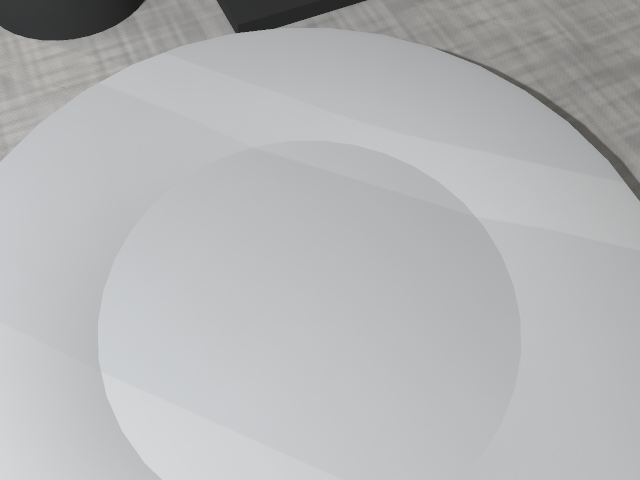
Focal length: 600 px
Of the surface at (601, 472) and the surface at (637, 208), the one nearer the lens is the surface at (601, 472).
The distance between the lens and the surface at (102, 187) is 21.3cm.
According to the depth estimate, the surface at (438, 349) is 19.2cm from the camera.
